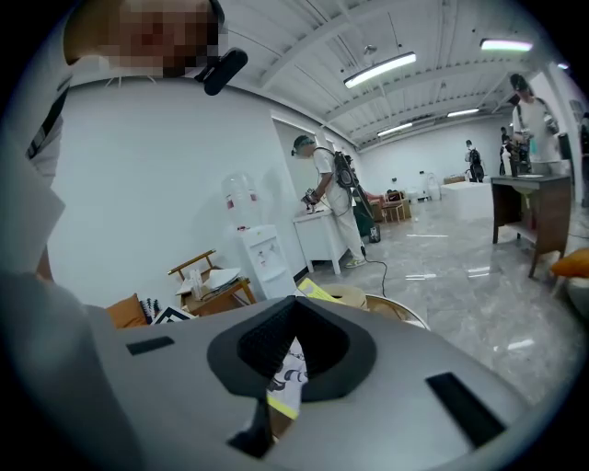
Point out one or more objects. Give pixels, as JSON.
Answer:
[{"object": "book", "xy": [290, 368]}]

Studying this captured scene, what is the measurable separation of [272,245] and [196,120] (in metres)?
1.595

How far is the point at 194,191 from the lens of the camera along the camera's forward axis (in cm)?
106.5

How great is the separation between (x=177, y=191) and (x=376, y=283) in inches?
80.86

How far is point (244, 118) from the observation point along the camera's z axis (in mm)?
1506

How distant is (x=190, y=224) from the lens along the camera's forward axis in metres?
1.014

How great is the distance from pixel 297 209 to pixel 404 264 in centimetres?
155.4

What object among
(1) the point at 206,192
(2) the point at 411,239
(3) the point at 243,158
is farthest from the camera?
(2) the point at 411,239

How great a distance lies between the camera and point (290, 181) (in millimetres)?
1958

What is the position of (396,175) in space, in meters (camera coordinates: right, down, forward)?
(3.541, -1.960, 4.113)

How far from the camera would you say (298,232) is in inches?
74.02

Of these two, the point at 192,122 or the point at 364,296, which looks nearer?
the point at 364,296

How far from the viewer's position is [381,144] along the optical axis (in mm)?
4046

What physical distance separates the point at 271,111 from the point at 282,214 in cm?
182.3

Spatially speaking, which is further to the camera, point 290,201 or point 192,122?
point 290,201

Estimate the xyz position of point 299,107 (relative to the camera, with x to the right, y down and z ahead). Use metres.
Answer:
(0.060, -2.371, 2.146)

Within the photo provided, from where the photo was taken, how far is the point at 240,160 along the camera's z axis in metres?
1.431

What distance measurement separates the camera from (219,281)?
56.3 cm
